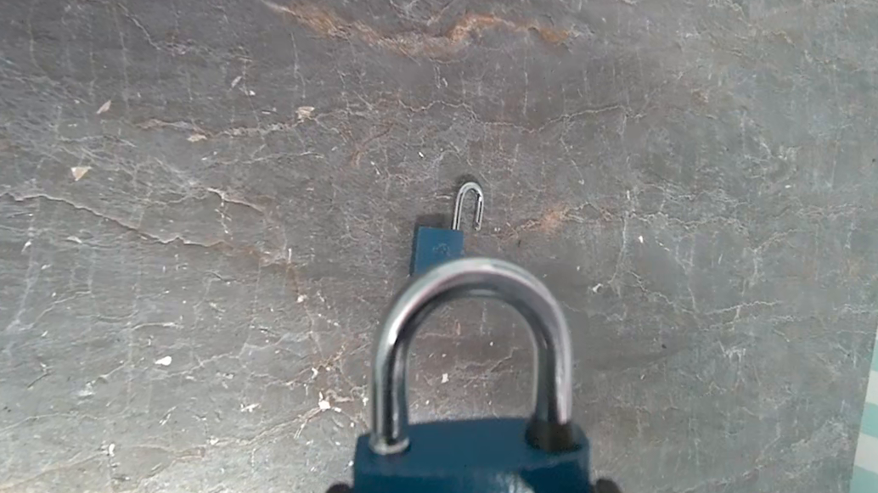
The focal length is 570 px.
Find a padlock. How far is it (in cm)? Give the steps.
Pixel: (475, 490)
Endpoints: (354, 473), (588, 473)
Span in the image = 588 − 354 = 234 px
Physical span ≈ 3.5 cm
Depth = focal length × physical span ÷ span in the image = 570 × 3.5 ÷ 234 = 8.5 cm
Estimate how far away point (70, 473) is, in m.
0.21
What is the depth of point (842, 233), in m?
0.51
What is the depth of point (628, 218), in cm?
36.8
